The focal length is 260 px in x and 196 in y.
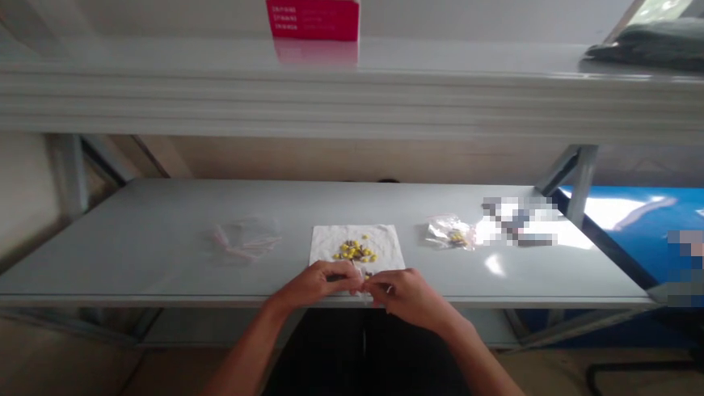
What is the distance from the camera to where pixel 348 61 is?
31.6 cm

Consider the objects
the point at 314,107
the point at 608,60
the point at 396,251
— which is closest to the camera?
the point at 314,107

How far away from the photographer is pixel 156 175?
84.0 centimetres

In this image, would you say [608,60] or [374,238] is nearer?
[608,60]

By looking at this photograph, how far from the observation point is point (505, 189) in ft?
2.184

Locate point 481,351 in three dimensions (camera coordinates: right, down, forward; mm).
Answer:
(151, 234, 303)

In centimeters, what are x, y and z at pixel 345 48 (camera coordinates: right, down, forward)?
(-0.7, -25.1, 31.2)

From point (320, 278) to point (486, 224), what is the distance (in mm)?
414

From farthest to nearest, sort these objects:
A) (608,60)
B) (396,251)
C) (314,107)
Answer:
1. (396,251)
2. (608,60)
3. (314,107)

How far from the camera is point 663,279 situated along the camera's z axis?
450 mm

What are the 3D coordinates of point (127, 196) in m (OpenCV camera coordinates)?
(-0.567, -0.007, 0.684)

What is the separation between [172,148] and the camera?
84.3 cm

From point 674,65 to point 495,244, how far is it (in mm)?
454

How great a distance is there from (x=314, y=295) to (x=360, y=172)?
660 mm

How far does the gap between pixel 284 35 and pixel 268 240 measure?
1.460 feet

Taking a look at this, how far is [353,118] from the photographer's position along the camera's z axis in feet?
0.473

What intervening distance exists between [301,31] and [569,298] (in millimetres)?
669

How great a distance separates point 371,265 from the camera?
48.0 centimetres

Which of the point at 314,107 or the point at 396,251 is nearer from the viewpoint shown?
the point at 314,107

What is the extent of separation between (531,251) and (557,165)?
0.334 m

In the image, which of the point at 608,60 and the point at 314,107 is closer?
the point at 314,107

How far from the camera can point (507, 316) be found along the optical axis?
2.802 feet

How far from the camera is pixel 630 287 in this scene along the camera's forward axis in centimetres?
43.9
